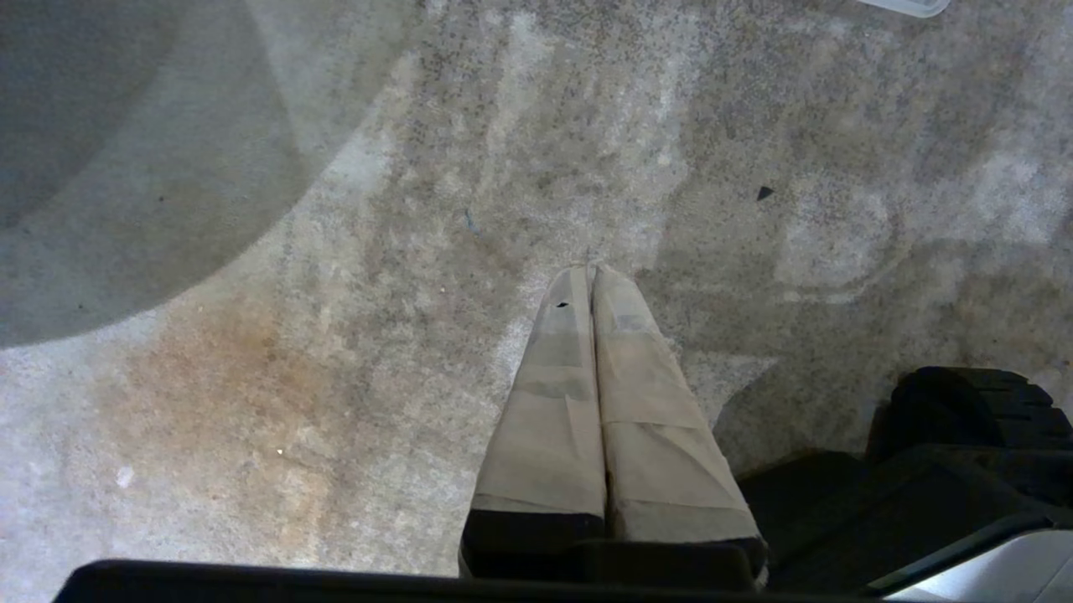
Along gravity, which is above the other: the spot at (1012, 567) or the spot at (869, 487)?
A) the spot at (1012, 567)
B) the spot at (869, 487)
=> A
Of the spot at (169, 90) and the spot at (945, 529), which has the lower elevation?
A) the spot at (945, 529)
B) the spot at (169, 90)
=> B
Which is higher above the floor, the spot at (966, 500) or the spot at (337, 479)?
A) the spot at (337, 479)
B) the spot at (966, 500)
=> B
